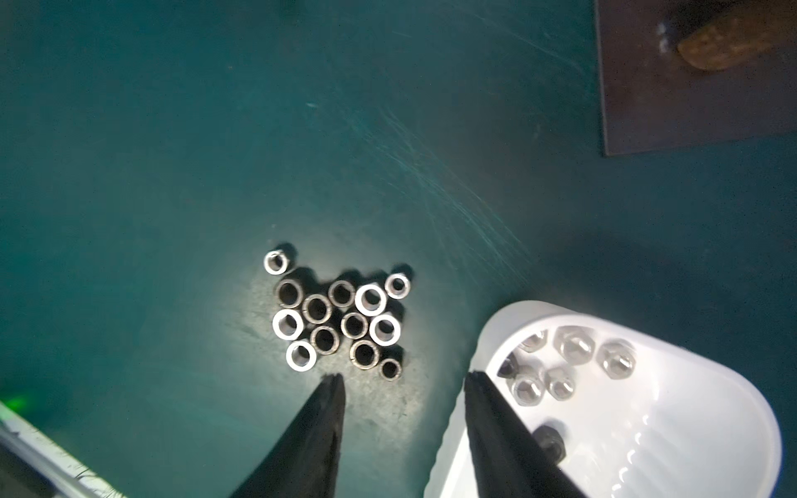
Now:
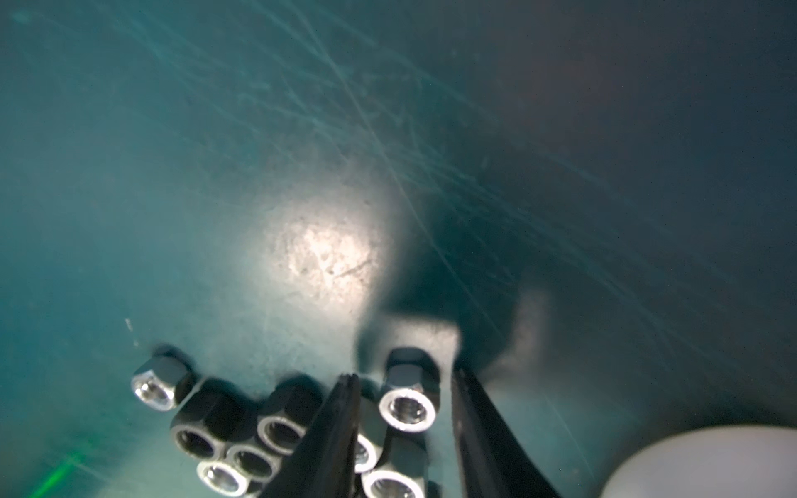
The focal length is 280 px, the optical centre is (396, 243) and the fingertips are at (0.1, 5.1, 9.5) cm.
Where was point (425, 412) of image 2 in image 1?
[405, 287]
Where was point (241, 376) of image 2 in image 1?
[320, 269]
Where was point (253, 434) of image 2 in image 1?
[324, 291]
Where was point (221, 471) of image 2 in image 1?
[289, 317]
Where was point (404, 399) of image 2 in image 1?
[397, 280]
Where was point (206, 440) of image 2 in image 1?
[297, 290]
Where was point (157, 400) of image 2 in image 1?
[274, 268]
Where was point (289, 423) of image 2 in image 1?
[347, 285]
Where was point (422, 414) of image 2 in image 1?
[404, 288]
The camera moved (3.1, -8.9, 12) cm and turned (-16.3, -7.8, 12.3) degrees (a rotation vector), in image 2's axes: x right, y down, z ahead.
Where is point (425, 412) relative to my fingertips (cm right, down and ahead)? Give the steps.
Match in image 1: (405, 287)
Lens distortion: small
With the camera's turn undone = (405, 287) rotated by (16.3, 7.8, -12.3) degrees = (444, 200)
Disparity in y = 200 - 412 = -212 px
Pixels from centre = 200 - 243 = -43 px
Depth = (focal length * move down - pixels from centre * move ahead) / disparity = (280 * (-8.9) - (-43) * 12) / (-212) = (-2492 - (-516)) / (-212) = -1976 / (-212) = 9.3 cm
Right of the camera ≈ 1.0 cm
Down from the camera ≈ 5.2 cm
From the fingertips = (right, down, depth) - fingertips = (1.0, 5.2, 9.3) - (0.1, 5.1, 9.5) = (0.9, 0.1, -0.2) cm
Between the fingers? yes
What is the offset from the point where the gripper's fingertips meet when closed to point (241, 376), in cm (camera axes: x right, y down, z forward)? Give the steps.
Match in image 1: (320, 269)
Lens distortion: small
With the camera's turn undone = (320, 269) rotated by (16.3, 7.8, -12.3) degrees = (358, 201)
Disparity in y = 201 - 376 = -175 px
Pixels from centre = 201 - 243 = -42 px
Depth = (focal length * move down - pixels from centre * move ahead) / disparity = (280 * (-8.9) - (-42) * 12) / (-175) = (-2492 - (-504)) / (-175) = -1988 / (-175) = 11.4 cm
Right of the camera ≈ -6.3 cm
Down from the camera ≈ 5.1 cm
From the fingertips = (right, down, depth) - fingertips = (-6.3, 5.1, 11.4) - (0.1, 5.1, 9.5) = (-6.4, 0.0, 1.9) cm
Between the fingers? no
